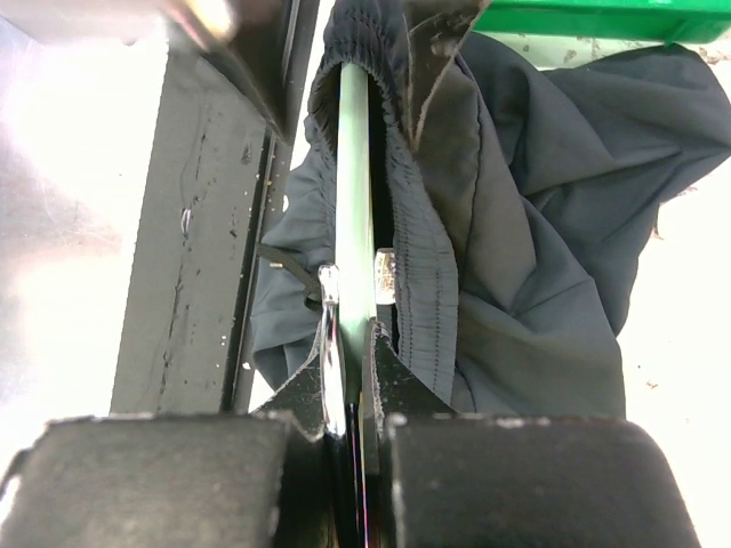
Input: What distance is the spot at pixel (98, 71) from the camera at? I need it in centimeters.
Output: 44.6cm
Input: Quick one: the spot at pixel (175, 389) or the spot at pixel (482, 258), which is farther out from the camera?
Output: the spot at pixel (175, 389)
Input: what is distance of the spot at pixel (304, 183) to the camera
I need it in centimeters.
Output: 34.7cm
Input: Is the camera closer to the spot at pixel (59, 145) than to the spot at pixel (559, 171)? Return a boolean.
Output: false
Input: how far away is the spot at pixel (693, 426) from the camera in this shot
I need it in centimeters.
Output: 31.7cm
